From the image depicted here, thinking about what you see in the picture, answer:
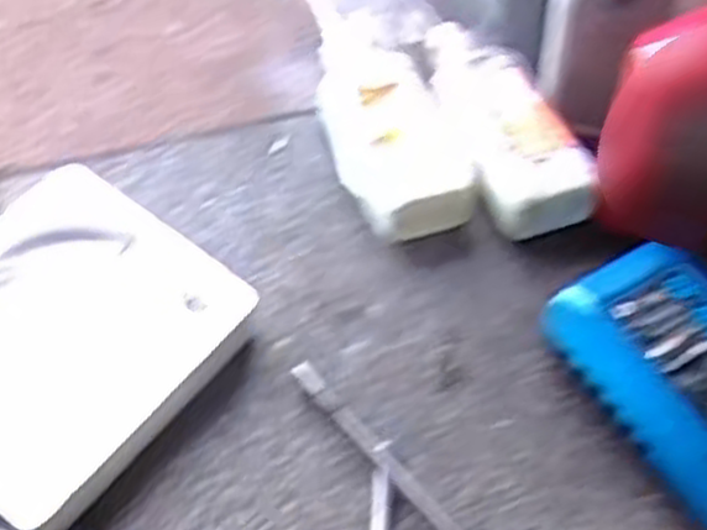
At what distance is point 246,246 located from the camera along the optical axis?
0.79 meters

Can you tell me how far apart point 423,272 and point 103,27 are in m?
0.41

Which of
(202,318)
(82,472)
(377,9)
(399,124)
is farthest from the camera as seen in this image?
(377,9)

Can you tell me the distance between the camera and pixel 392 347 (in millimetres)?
738

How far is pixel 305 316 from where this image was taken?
75.3cm

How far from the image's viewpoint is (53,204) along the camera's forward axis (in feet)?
2.48

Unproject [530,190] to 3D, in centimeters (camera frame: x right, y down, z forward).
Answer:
(13.6, -5.7, 76.7)

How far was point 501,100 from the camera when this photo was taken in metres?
0.81

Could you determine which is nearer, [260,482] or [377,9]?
[260,482]

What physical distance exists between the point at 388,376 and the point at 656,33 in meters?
0.30

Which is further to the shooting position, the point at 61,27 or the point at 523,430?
the point at 61,27

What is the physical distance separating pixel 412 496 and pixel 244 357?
0.17m

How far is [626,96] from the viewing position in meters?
0.70

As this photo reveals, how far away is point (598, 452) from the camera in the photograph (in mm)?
691

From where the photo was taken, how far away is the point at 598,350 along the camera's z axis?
684mm

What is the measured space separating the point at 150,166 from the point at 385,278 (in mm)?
236

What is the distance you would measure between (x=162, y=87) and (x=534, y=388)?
0.43 metres

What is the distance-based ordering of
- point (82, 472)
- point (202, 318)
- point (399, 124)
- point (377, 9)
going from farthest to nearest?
point (377, 9), point (399, 124), point (202, 318), point (82, 472)

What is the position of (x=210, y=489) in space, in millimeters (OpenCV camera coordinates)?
(-100, 157, 665)

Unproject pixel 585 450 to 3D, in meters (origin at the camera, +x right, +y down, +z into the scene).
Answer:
(0.161, 0.130, 0.693)

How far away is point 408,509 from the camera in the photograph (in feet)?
2.13

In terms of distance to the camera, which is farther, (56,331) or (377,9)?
(377,9)

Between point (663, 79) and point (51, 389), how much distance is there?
47.5 cm
